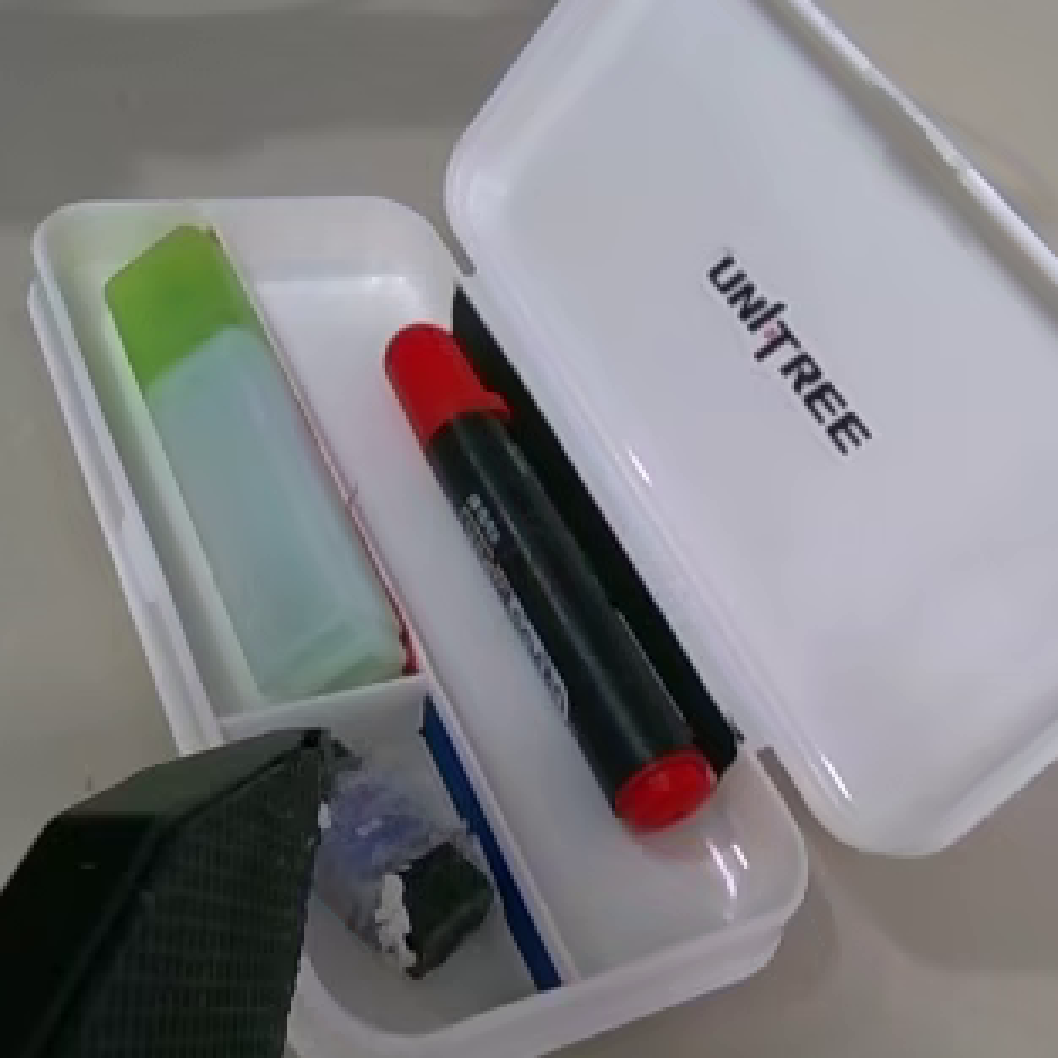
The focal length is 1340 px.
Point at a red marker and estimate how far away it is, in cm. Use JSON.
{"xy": [654, 775], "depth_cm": 21.4}
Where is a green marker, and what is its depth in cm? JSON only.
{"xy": [316, 630], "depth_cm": 21.6}
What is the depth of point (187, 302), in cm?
25.2
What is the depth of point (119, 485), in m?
0.23
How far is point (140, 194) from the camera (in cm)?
30.9
